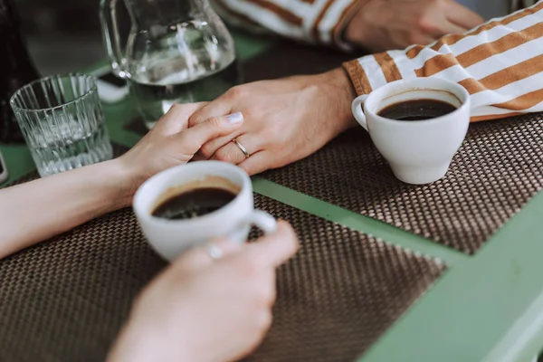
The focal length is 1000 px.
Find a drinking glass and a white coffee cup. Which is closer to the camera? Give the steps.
Drinking glass: pixel (62, 122), depth: about 96.7 cm
White coffee cup: pixel (204, 224), depth: about 74.2 cm
Compare the depths: 74.2 < 96.7
Answer: white coffee cup
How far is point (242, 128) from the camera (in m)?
0.94
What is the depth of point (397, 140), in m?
0.84
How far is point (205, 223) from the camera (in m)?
0.74
